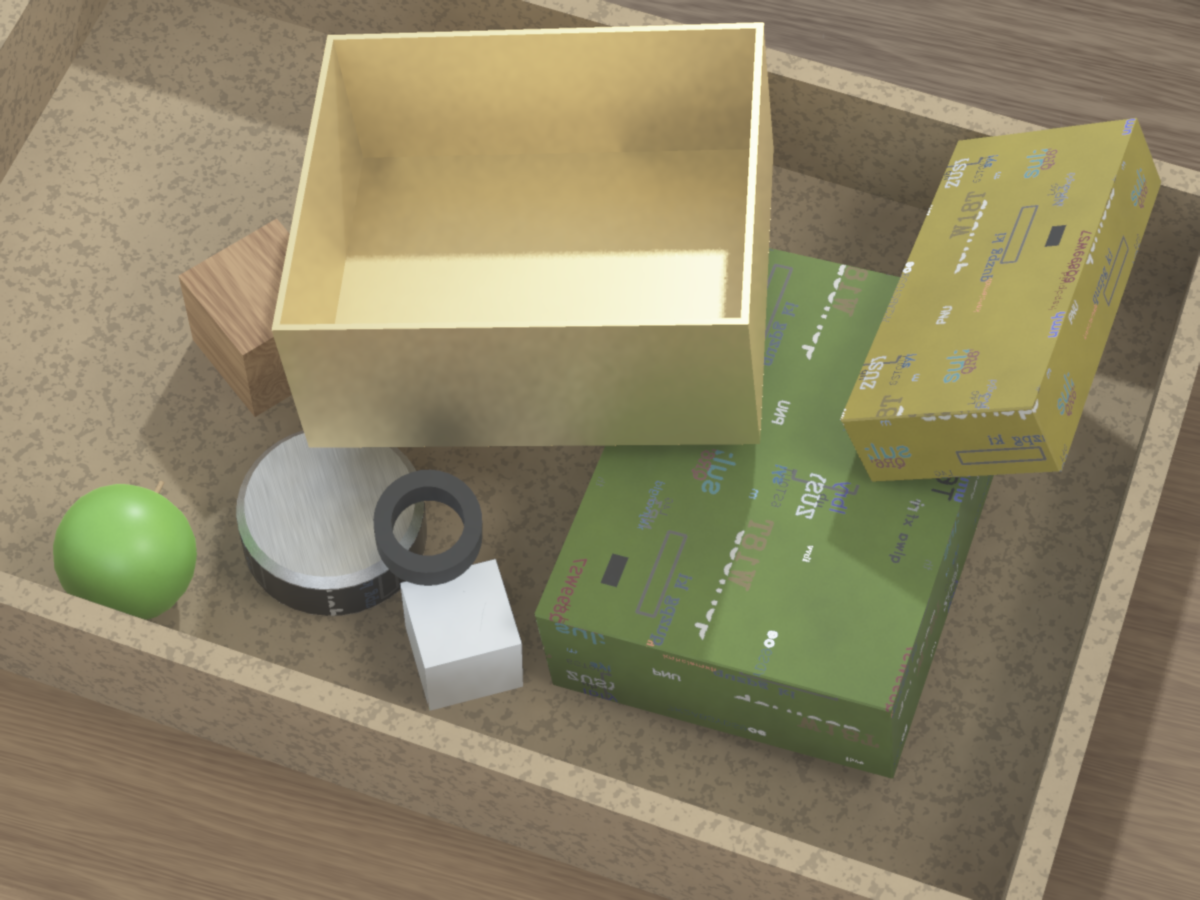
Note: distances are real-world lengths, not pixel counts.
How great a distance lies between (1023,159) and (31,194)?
1.610 ft

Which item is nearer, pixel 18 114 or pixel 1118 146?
pixel 1118 146

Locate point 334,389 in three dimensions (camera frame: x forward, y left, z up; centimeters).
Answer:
(115.2, 11.4, 2.6)

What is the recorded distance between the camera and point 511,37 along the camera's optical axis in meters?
1.217

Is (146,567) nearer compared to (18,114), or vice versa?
(146,567)

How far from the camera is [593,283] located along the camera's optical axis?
1224mm

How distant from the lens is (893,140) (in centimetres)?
129.8

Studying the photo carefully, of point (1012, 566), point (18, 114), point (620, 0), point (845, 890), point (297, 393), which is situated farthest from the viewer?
point (620, 0)

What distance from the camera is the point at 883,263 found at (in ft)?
4.324

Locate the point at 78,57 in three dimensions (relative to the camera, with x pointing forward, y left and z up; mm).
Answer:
(1379, 269, 203)

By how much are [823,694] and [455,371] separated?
0.678 feet

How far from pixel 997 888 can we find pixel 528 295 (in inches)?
13.31

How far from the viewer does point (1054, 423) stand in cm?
111.1

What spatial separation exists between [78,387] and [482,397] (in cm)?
23.7

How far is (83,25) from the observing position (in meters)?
1.377

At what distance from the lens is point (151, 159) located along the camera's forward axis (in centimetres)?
134.6

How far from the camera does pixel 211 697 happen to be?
3.751 feet
